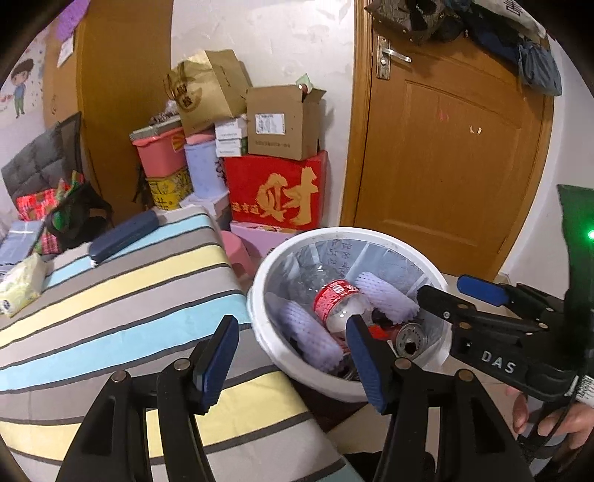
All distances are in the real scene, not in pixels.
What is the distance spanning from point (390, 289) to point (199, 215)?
33.2 centimetres

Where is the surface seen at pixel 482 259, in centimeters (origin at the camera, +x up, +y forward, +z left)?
(0.1, 82.8, -91.6)

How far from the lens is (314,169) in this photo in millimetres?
757

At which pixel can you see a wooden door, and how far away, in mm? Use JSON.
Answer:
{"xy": [445, 148], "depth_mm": 633}

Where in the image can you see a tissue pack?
(20,284)

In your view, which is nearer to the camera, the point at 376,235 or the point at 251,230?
the point at 376,235

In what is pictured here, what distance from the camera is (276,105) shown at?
62.5 cm

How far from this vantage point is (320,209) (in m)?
0.905

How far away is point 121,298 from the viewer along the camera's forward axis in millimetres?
227

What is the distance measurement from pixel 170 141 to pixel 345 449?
1.251m

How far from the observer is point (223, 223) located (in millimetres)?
973

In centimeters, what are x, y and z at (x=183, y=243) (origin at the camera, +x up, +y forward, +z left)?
(2.4, 31.4, 16.6)

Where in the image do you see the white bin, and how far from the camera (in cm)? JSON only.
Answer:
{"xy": [259, 297], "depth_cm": 22.6}

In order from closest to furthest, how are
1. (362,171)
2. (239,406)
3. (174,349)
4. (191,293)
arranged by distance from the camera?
(239,406), (174,349), (191,293), (362,171)

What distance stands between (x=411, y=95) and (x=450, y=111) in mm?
154

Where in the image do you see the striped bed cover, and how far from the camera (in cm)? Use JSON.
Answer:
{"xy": [111, 297], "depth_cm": 22.7}

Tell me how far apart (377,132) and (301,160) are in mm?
305

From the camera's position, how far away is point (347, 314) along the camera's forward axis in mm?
243

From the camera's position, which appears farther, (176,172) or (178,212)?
(176,172)

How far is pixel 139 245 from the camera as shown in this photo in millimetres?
311

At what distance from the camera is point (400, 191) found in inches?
32.04

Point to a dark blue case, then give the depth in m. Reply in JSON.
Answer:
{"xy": [124, 234], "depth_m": 0.300}

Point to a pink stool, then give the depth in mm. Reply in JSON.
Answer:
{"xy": [237, 252], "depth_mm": 836}
